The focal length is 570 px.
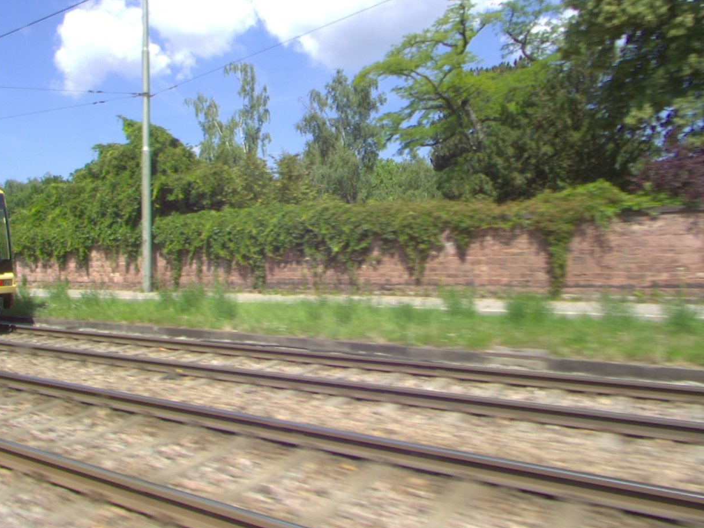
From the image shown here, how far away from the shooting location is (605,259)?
45.7ft

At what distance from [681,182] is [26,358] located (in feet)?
49.2

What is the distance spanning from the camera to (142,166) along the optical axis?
19.9m

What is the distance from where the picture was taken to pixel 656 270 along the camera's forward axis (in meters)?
13.5

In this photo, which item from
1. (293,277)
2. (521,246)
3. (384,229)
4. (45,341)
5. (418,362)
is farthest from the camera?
(293,277)

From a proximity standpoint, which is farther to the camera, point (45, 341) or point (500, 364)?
point (45, 341)

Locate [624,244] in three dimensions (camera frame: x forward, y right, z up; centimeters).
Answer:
(1375, 630, 43)

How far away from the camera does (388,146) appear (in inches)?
1118

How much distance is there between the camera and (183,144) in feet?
72.9

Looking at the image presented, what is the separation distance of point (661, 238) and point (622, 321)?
521cm

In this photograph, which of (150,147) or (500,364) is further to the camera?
(150,147)

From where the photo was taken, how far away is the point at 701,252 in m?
13.1

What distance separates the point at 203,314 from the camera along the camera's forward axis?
11161 mm

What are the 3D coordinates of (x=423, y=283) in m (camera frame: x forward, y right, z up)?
(15.85, 1.95, -0.50)

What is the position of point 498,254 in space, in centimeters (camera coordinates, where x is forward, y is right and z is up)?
(1495, 374, 24)

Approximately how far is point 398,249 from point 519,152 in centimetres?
1052

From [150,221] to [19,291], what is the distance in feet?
27.0

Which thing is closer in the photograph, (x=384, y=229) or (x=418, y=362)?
(x=418, y=362)

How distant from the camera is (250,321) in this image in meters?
10.3

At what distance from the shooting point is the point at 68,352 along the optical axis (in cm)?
847

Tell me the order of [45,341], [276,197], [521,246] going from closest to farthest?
[45,341]
[521,246]
[276,197]

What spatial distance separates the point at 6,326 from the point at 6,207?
8.35ft

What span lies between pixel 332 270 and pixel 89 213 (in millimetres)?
10552
